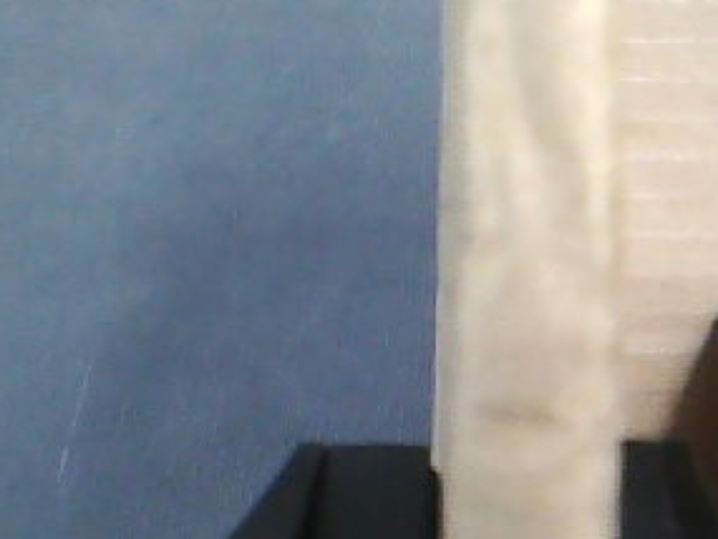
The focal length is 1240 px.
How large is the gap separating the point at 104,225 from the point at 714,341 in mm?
403

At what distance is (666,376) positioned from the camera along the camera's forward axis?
0.253m

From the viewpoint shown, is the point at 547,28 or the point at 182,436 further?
the point at 182,436

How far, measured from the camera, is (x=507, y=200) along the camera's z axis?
8.5 centimetres

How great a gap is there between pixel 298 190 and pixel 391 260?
6.1cm

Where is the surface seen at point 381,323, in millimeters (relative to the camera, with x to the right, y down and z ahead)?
(11, 25, 589)

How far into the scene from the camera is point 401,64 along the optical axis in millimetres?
671

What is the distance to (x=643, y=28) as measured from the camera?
0.841 ft

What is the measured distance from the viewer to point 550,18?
0.276ft

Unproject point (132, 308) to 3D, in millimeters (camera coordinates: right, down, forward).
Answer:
(-102, 17, 582)

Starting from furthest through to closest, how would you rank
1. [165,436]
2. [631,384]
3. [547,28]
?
[165,436]
[631,384]
[547,28]

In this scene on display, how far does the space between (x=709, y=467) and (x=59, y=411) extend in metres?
0.370

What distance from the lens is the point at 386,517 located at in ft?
0.327

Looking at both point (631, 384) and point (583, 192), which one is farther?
point (631, 384)

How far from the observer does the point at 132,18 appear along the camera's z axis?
2.215 ft

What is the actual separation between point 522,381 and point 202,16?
618 mm

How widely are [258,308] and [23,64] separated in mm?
192

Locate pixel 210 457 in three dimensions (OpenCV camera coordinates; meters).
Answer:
(-0.063, 0.079, 0.549)

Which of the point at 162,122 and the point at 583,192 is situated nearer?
the point at 583,192

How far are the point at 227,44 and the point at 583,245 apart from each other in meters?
0.603

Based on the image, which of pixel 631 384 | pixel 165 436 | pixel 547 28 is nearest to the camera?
pixel 547 28

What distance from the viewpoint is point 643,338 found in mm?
253

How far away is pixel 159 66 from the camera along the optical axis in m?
0.659
